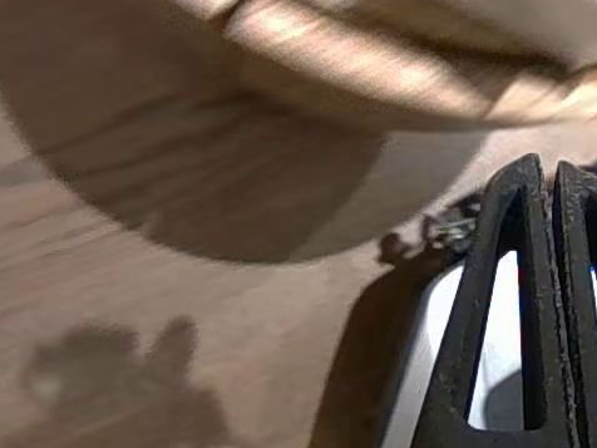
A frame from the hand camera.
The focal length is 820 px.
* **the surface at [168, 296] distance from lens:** 84 cm.
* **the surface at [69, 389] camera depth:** 84 cm.
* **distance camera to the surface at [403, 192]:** 85 cm.
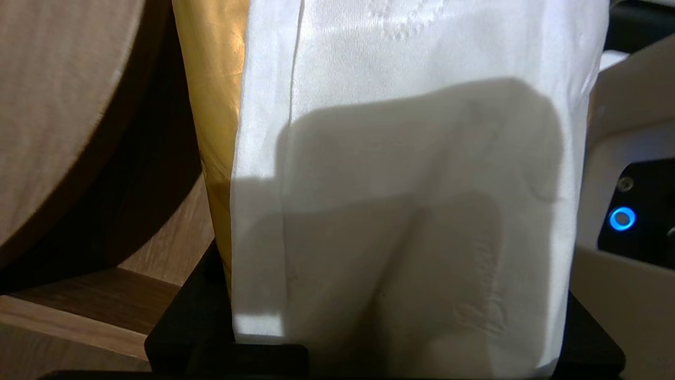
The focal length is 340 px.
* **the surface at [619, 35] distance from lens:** 22 cm.
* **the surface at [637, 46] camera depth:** 22 cm.
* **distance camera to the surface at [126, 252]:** 24 cm.
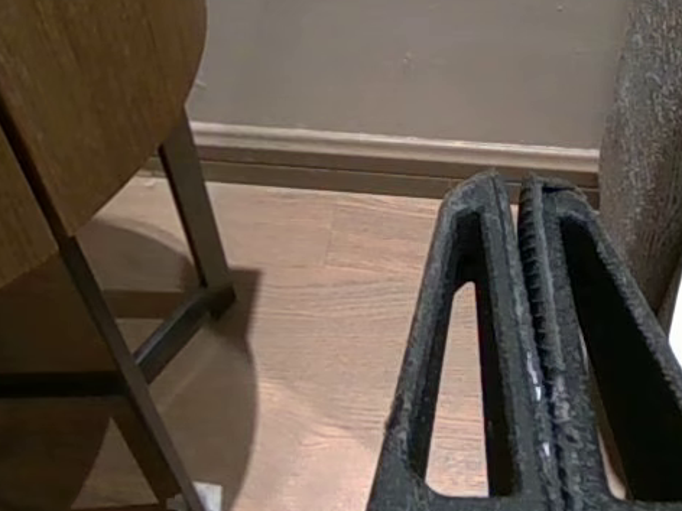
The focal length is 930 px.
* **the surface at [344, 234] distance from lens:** 130 cm.
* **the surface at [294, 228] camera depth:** 131 cm.
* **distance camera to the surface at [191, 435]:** 113 cm.
